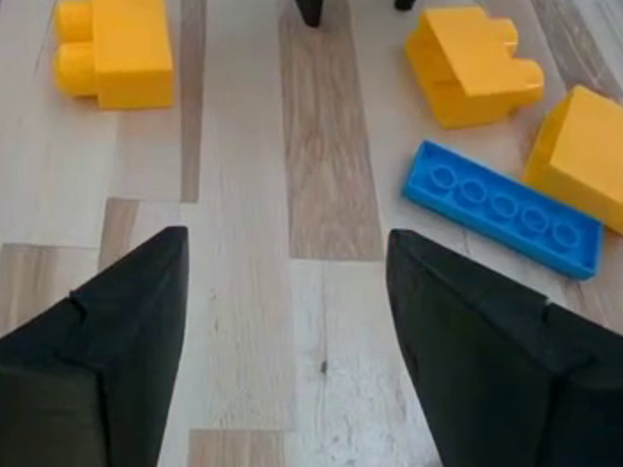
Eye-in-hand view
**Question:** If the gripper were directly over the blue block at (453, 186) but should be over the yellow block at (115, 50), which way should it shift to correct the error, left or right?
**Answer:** left

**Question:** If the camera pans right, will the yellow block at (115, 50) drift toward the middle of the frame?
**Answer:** no

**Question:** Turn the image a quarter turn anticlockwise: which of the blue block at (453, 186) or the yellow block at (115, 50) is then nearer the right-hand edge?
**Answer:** the blue block

